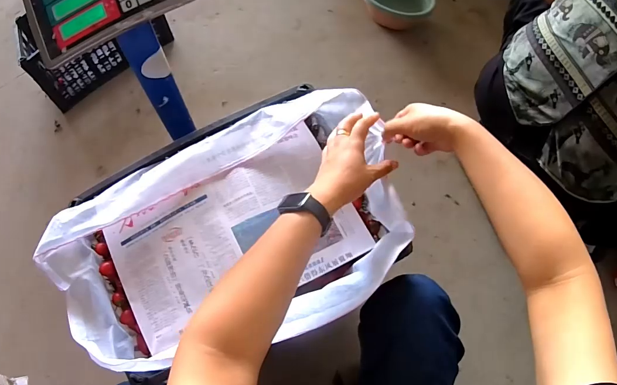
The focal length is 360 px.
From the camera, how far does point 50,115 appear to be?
41.30 inches

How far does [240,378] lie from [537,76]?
2.218ft

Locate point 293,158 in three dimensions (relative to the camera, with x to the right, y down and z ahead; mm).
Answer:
(-24, -55, 579)

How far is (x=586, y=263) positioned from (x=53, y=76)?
146.6 centimetres

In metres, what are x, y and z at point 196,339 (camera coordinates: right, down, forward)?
(-0.098, 0.125, 0.282)

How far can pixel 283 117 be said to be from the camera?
57.6 cm

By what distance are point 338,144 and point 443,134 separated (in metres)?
0.131

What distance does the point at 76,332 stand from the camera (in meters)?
0.447

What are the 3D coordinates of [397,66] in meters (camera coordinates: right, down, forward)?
(0.298, -0.433, 1.151)

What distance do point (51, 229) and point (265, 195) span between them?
14.15 inches

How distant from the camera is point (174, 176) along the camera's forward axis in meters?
0.541

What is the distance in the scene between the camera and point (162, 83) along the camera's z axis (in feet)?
1.935

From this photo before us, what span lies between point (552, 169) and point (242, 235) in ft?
1.909

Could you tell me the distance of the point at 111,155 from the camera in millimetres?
959

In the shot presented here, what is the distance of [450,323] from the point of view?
0.512m

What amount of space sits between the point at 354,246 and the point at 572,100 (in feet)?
1.522

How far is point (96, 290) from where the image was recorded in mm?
464

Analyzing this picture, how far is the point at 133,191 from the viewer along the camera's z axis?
526 mm
